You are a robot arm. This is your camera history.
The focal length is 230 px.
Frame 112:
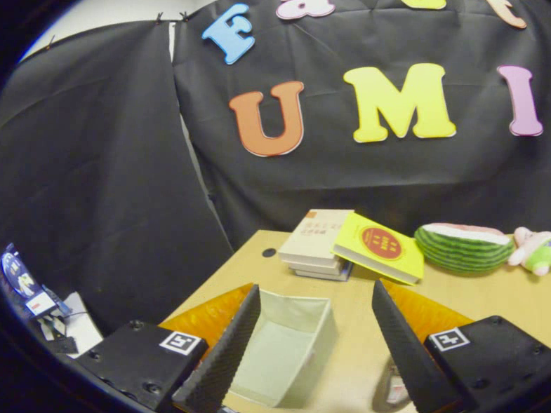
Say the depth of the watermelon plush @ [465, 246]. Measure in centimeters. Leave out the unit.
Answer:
41.7
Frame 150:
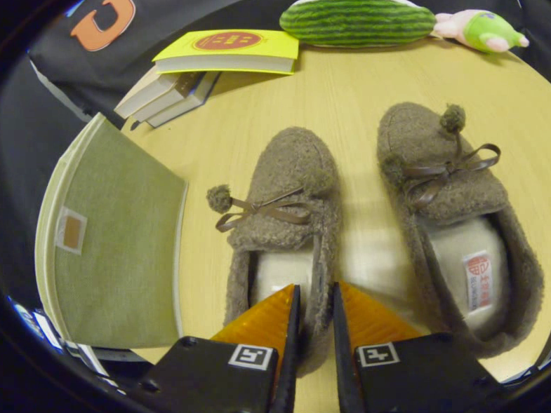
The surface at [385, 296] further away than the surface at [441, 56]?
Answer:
No.
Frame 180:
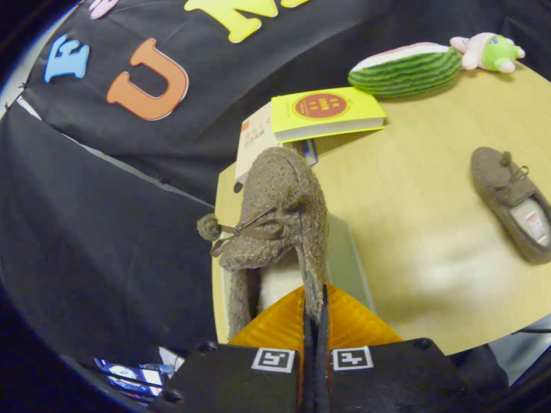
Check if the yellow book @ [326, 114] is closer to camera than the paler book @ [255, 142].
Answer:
Yes.
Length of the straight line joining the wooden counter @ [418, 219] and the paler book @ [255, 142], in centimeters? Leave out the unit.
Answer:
45.2
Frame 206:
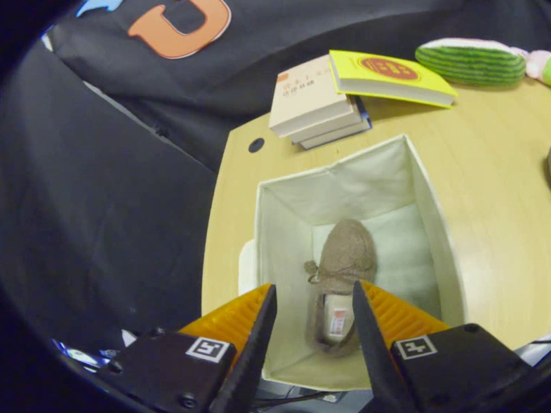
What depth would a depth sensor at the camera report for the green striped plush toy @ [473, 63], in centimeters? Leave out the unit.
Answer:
24.2
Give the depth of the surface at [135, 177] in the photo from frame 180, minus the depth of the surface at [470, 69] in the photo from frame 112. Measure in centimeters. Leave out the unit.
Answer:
55.4
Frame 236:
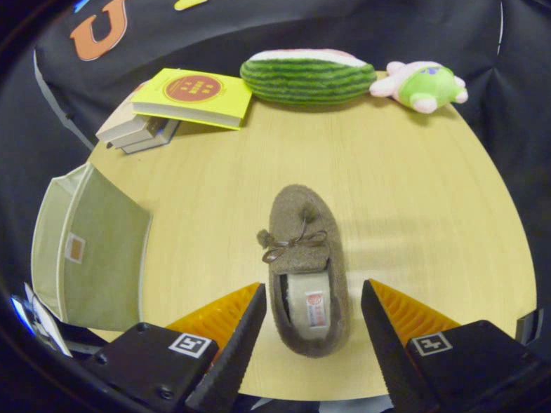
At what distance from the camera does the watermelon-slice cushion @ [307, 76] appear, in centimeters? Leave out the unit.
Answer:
36.0
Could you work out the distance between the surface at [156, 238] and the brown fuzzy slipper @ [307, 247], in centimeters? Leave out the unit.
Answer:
28.6
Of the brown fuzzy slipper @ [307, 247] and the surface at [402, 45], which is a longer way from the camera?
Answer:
surface at [402, 45]
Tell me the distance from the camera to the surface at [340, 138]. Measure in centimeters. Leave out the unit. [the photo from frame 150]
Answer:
23.9
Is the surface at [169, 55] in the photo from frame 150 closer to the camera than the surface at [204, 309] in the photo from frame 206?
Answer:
Yes.
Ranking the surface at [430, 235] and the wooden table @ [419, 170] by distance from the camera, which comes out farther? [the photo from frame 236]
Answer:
wooden table @ [419, 170]
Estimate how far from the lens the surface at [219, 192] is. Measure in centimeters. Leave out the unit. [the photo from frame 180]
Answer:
87.7
